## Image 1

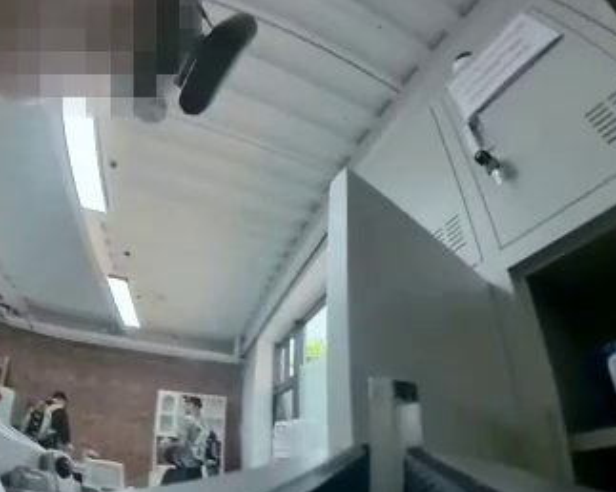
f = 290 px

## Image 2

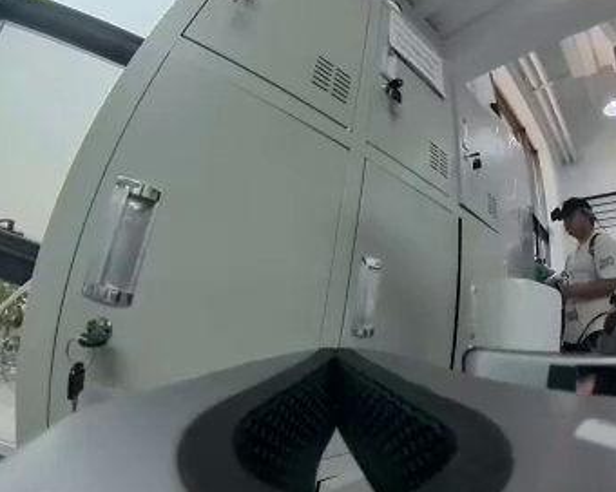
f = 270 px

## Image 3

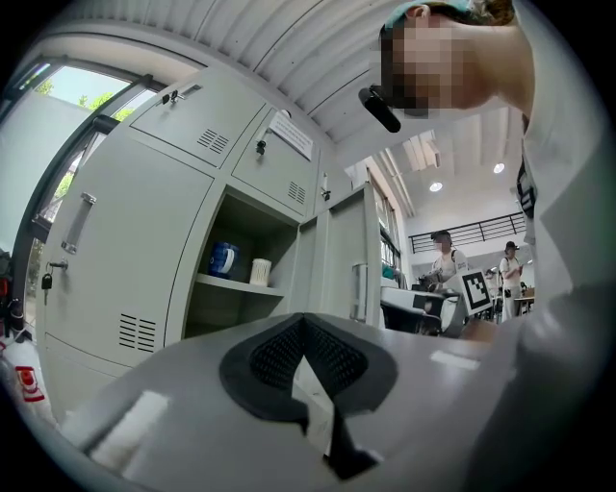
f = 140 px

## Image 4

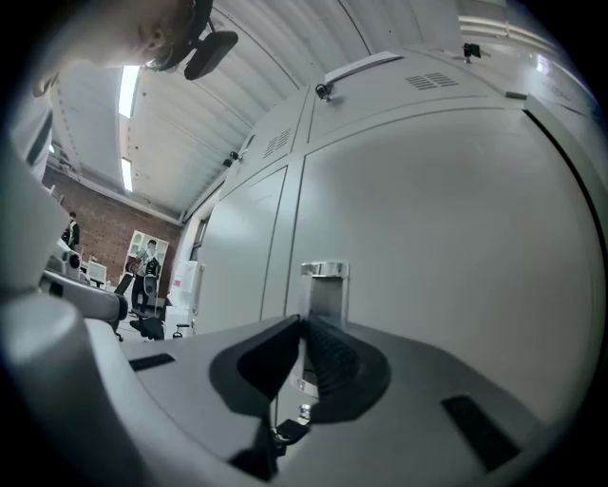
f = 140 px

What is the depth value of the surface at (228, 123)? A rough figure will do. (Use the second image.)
Estimated at 0.3 meters.
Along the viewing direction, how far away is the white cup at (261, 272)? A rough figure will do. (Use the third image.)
Roughly 0.4 meters.
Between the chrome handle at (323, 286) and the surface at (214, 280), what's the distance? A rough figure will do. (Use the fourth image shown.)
It comes to 0.2 meters.
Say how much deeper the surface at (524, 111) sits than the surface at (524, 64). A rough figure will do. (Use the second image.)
About 0.8 meters.
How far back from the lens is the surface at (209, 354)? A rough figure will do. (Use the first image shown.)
About 4.4 meters.
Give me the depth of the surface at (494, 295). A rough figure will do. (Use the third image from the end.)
It's 0.6 meters away.
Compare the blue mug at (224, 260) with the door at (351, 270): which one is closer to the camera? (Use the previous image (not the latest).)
The door is closer.
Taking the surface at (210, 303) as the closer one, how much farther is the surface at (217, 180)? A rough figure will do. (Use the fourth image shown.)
Roughly 1.9 meters.
